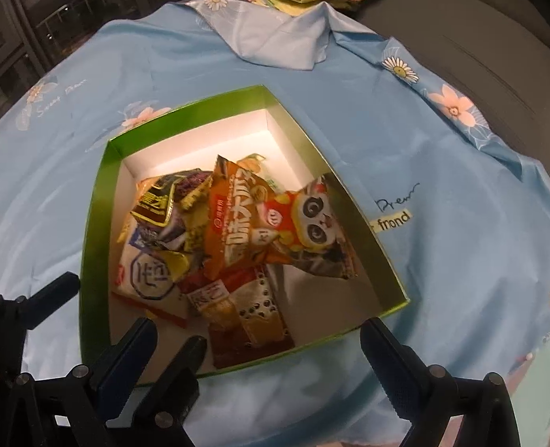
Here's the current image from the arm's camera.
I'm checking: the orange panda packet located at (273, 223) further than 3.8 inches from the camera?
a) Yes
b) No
a
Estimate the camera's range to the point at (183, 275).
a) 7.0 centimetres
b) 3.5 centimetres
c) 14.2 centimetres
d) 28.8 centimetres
c
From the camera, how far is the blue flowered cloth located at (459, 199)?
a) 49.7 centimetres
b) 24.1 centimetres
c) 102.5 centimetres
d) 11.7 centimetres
b
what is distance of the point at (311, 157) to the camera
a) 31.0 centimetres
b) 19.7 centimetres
b
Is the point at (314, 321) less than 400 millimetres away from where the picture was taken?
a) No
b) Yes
b
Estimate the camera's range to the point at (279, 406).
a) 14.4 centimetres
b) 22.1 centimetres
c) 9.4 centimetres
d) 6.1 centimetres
a
